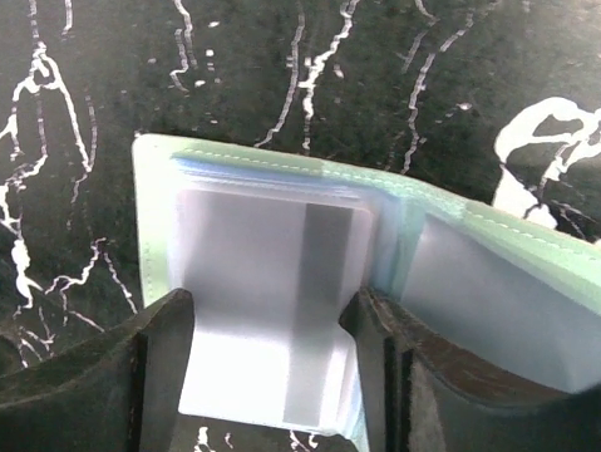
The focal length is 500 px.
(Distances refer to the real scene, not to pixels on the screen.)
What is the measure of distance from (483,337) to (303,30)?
9.2cm

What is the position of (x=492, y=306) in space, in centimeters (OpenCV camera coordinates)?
(4.9, 2.1, 12.6)

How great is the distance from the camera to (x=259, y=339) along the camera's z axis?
160 millimetres

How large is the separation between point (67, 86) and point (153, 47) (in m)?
0.036

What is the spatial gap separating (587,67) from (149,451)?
12.6 centimetres

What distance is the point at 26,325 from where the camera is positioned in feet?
0.722

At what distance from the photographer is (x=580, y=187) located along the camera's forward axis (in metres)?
0.121

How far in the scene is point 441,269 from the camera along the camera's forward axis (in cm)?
13.0

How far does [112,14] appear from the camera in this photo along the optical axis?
0.469ft

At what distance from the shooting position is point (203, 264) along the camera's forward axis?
15.1 cm

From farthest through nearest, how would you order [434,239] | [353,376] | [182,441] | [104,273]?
[182,441]
[104,273]
[353,376]
[434,239]

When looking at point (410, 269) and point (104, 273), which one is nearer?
point (410, 269)

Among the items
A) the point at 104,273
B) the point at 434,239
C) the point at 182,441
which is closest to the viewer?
the point at 434,239

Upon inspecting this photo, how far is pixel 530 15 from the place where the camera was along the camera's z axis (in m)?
0.110

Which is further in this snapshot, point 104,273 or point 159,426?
point 104,273

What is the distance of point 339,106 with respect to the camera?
0.132 metres

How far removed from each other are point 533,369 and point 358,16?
0.328 feet

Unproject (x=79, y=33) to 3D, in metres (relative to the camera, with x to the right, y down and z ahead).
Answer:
(-0.066, -0.058, 0.149)

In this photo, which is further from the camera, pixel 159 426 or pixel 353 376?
pixel 353 376

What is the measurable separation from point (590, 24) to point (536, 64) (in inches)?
0.50

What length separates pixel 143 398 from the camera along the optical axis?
0.312 ft

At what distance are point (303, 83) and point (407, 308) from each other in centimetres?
6.8

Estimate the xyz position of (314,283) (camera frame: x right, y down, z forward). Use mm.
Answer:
(4, 17, 147)
